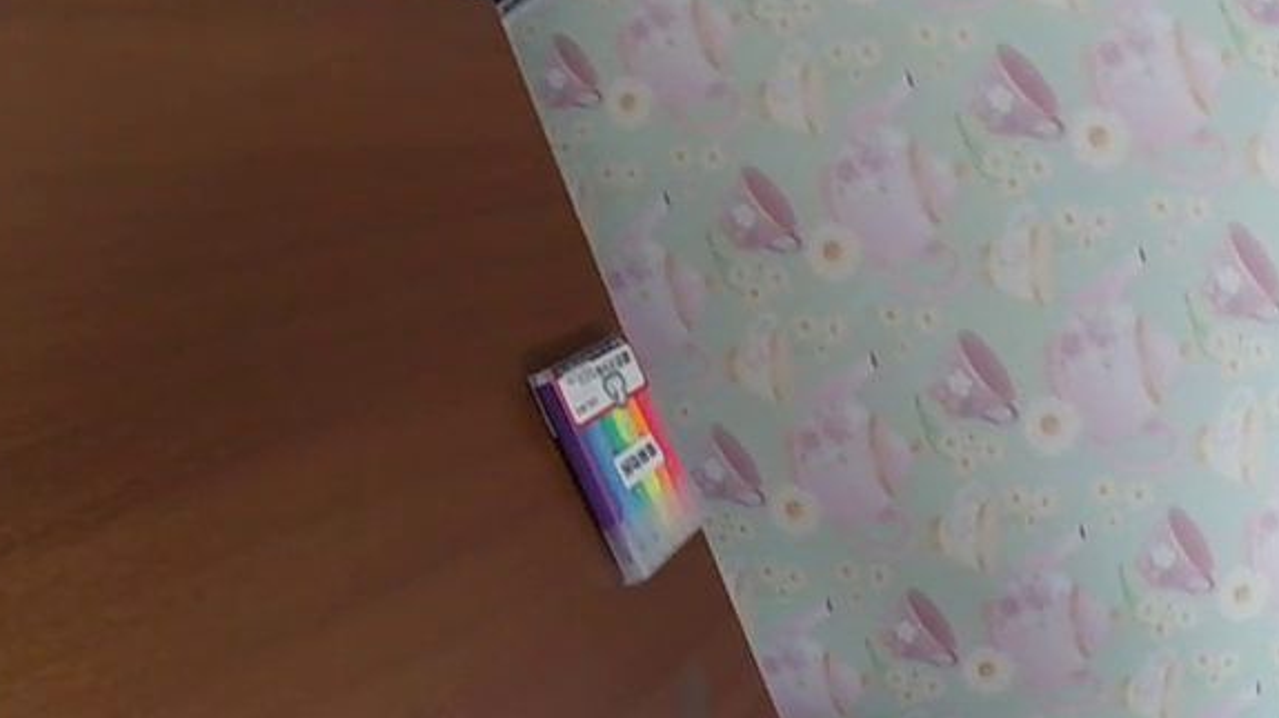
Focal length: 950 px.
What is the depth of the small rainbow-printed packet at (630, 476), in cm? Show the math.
Physical size ≈ 13.6 cm
Edges: (574, 357), (668, 556)
Size in the image = √((668 - 574)² + (556 - 357)²) = 220 px
Distance from the camera = focal length · physical size / size in the image = 950 · 13.6 / 220 = 58.7 cm
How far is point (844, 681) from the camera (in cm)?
68.8
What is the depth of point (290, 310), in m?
0.41
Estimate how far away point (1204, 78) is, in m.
0.50
